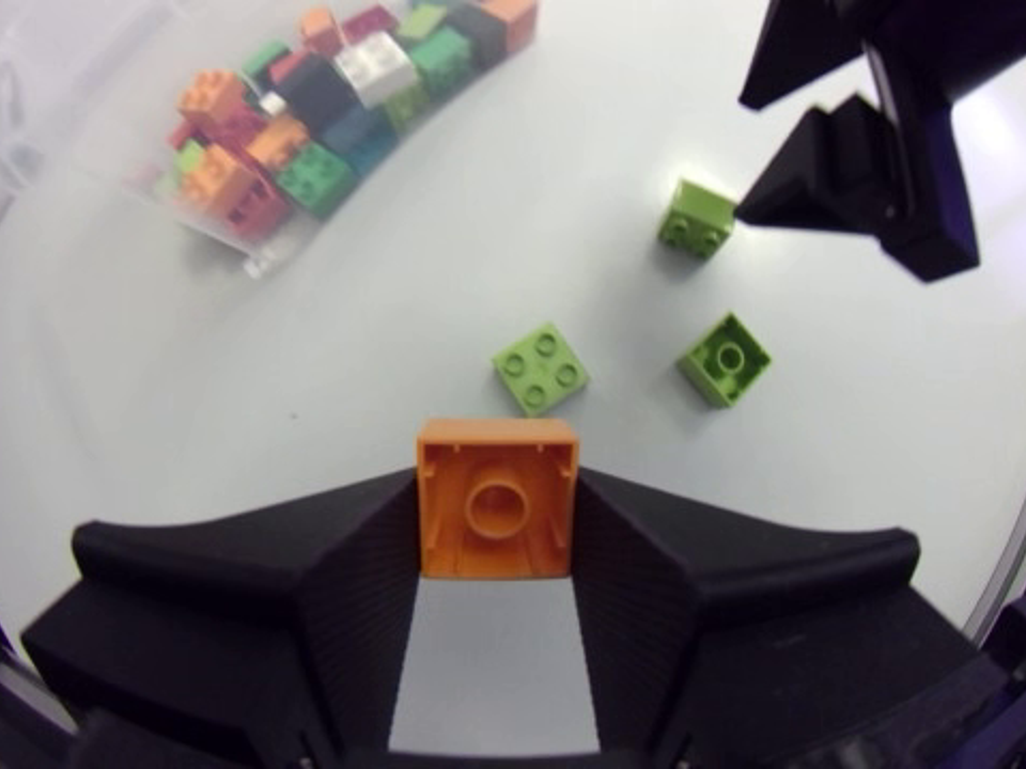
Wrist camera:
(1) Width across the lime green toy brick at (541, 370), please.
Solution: 3.2 cm
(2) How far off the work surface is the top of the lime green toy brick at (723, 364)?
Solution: 2.3 cm
